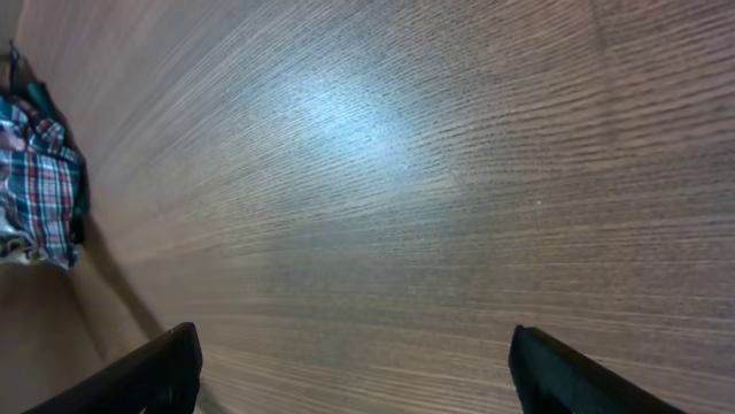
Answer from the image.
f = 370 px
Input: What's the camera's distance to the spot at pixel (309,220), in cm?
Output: 28.0 cm
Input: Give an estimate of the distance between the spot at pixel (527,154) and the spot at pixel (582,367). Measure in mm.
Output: 123 mm
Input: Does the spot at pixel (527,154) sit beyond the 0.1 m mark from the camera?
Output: yes
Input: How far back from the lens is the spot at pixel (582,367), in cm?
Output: 6.9 cm
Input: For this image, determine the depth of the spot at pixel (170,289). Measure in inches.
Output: 19.1 in
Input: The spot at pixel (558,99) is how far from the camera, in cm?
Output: 15.9 cm
